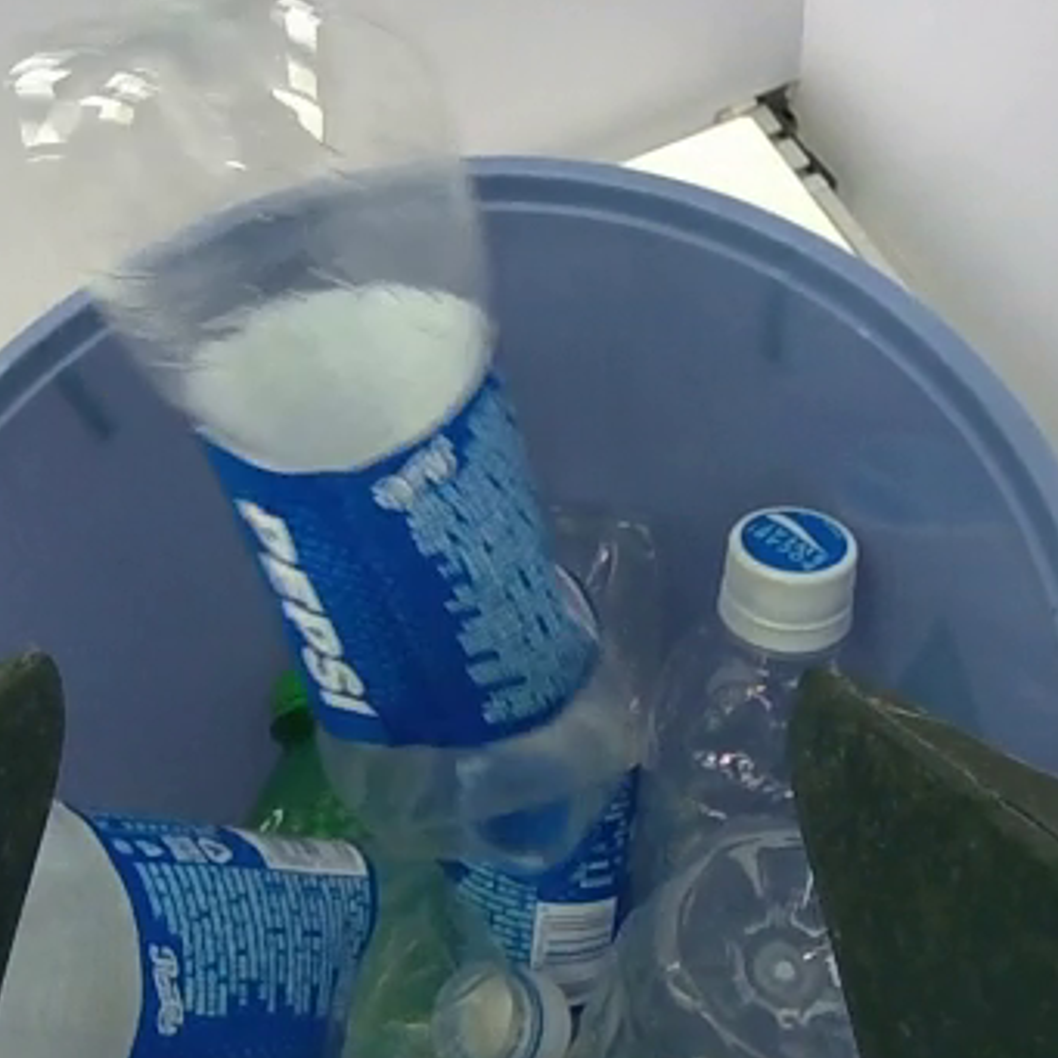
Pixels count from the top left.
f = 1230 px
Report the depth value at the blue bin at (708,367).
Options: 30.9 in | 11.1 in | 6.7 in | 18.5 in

11.1 in

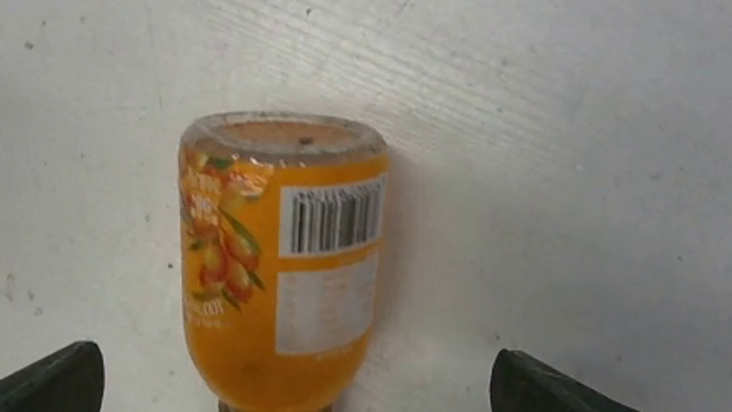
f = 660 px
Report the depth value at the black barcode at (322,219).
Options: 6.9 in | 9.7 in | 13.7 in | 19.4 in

6.9 in

